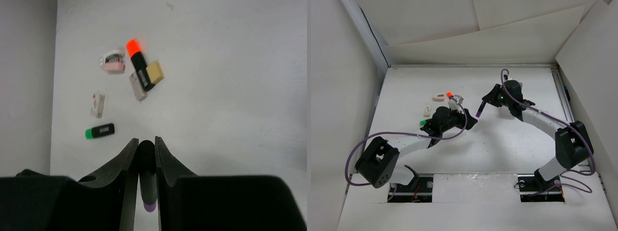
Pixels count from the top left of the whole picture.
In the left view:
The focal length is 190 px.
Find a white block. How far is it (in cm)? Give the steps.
Pixel: (97, 104)
Endpoints: (95, 117), (99, 93)
Size in the image = sqrt((99 - 95)^2 + (117 - 93)^2) = 24 px
Physical size: about 5.7 cm
Depth = focal length * physical size / size in the image = 190 * 5.7 / 24 = 45.1 cm
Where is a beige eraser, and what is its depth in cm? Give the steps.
Pixel: (155, 72)
Endpoints: (151, 63), (158, 82)
Size in the image = sqrt((158 - 151)^2 + (82 - 63)^2) = 20 px
Physical size: about 3.5 cm
Depth = focal length * physical size / size in the image = 190 * 3.5 / 20 = 33.2 cm
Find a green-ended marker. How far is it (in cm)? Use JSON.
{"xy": [99, 130], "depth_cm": 43.6}
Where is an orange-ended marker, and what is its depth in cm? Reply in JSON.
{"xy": [138, 63], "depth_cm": 34.7}
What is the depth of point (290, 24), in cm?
20.6
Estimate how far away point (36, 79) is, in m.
0.68
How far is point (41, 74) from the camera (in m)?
0.69
